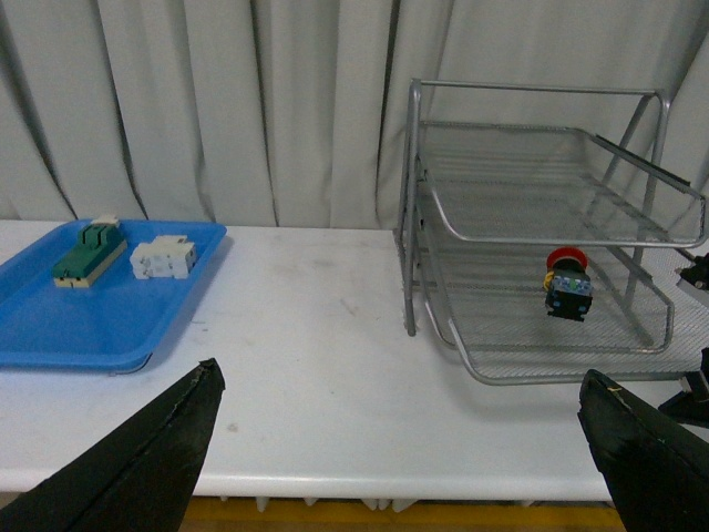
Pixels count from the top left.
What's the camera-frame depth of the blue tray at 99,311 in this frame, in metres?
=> 0.540 m.
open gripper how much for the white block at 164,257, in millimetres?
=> 85 mm, roughly.
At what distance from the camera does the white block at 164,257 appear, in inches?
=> I'd estimate 23.0 in.
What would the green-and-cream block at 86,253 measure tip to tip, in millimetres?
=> About 123 mm.
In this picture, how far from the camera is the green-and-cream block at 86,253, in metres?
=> Depth: 0.606 m.
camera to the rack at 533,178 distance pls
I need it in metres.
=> Maybe 0.680 m.
